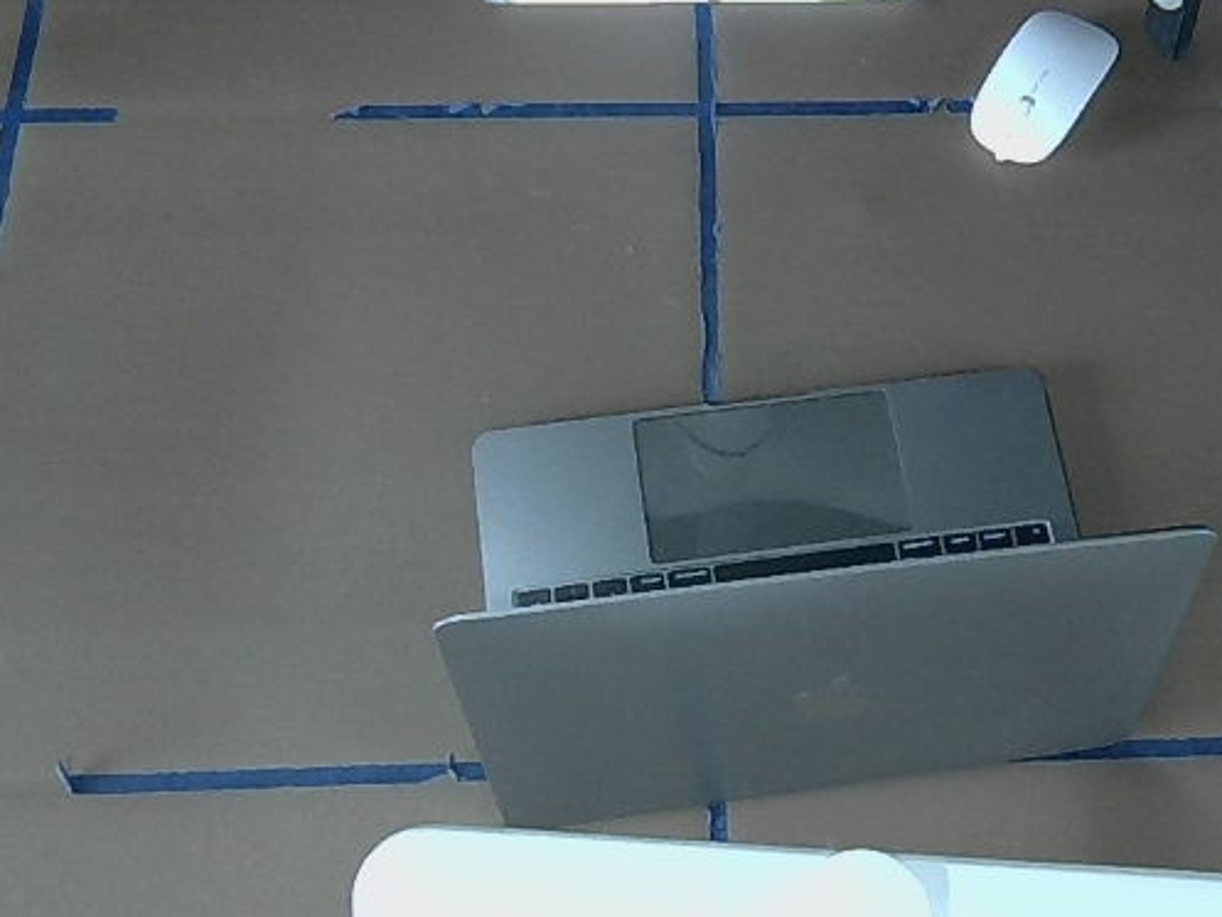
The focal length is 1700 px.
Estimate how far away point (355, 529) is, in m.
0.880
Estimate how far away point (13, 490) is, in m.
0.879
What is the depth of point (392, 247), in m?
0.951
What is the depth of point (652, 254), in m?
0.957
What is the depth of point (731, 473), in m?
0.889
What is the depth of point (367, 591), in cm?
86.4
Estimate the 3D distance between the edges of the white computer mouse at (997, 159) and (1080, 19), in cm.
10.9
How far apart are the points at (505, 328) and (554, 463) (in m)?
0.094
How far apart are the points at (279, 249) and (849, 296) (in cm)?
31.9
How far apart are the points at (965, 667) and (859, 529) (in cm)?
17.6
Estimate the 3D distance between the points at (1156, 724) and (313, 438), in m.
0.463
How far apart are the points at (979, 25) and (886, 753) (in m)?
0.469
